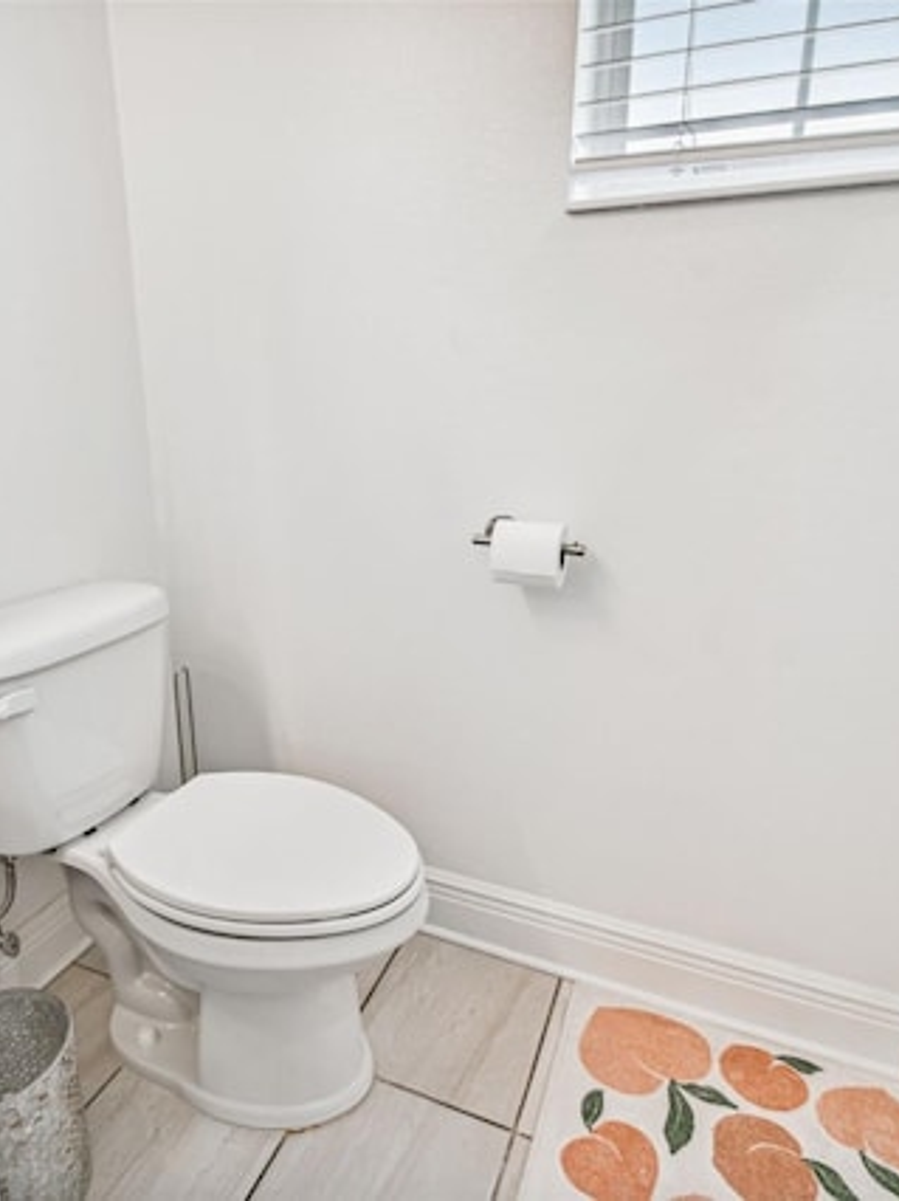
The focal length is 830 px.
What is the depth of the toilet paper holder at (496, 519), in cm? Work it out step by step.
Endpoints: (480, 529), (587, 553)
Physical size ≈ 17.7 cm
Size in pixels = sqrt((587 - 480)^2 + (553 - 529)^2) = 110 px
Depth = focal length * physical size / size in pixels = 830 * 17.7 / 110 = 133.6 cm
